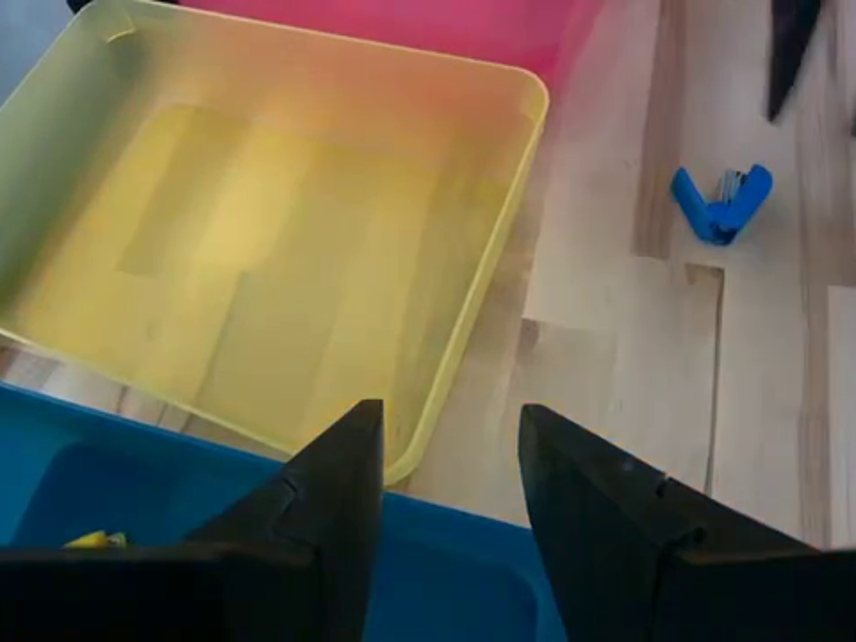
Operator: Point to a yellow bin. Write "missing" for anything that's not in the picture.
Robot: (234, 232)
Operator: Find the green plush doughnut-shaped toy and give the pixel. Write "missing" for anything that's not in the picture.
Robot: missing
